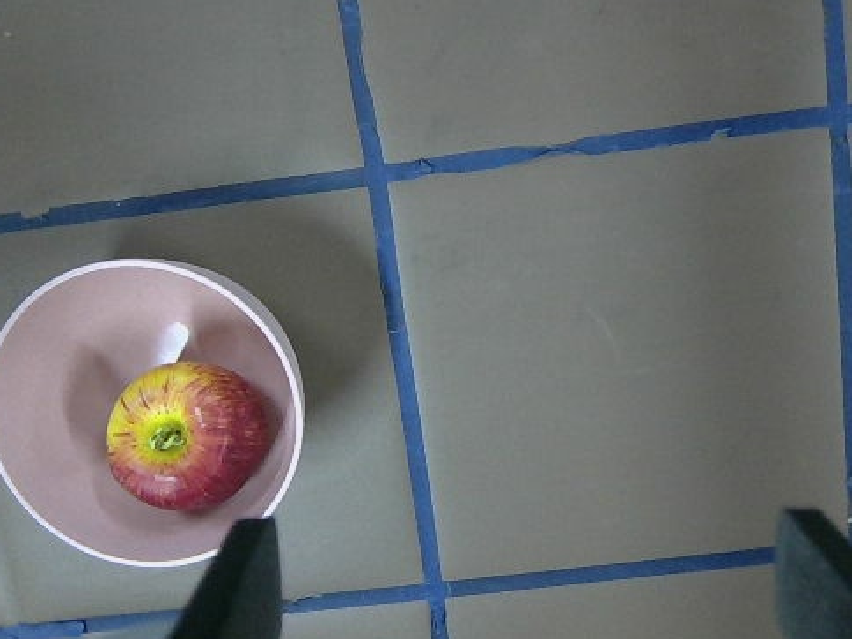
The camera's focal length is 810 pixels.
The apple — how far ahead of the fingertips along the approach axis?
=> 21.8 cm
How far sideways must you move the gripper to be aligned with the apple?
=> left 14.0 cm
